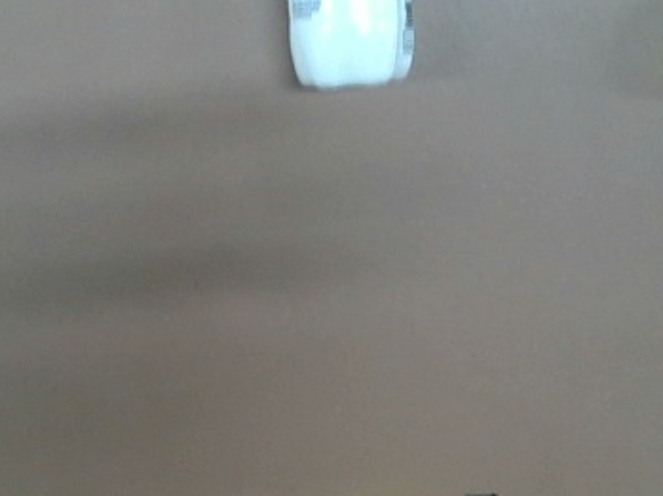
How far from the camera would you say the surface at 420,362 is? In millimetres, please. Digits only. 549
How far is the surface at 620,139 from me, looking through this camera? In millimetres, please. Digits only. 501
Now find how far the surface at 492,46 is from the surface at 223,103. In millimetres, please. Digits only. 182
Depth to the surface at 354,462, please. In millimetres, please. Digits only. 574
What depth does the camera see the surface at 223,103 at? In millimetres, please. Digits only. 495
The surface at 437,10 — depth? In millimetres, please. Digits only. 478
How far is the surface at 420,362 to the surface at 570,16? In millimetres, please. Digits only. 260
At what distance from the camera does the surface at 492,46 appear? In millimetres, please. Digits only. 484
